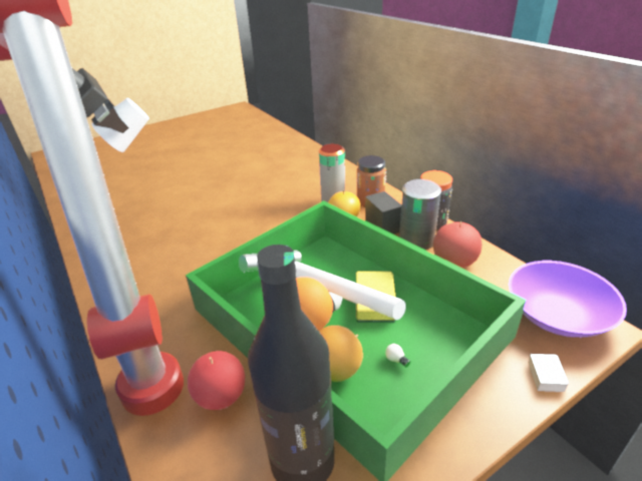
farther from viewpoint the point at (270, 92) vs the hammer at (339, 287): the point at (270, 92)
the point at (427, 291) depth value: 739 mm
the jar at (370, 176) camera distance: 919 mm
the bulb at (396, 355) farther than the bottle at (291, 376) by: 232 mm
